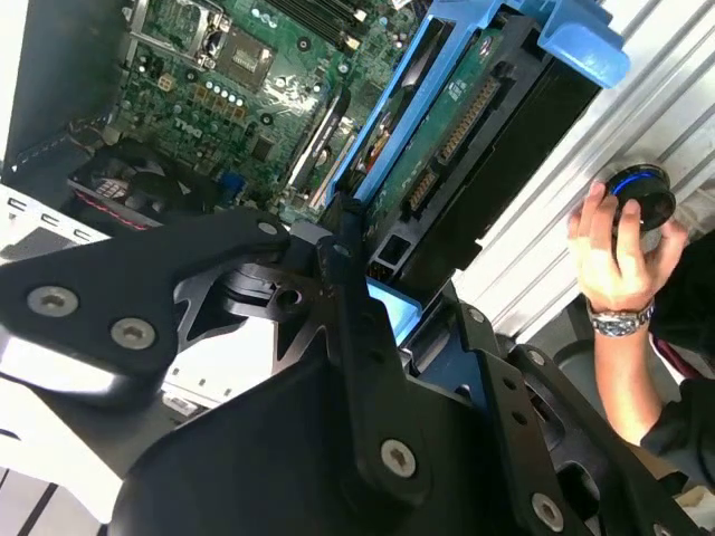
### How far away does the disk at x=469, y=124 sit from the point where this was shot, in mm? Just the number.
112

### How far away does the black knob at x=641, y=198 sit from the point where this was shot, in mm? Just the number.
410

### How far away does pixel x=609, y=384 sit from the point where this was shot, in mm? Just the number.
607

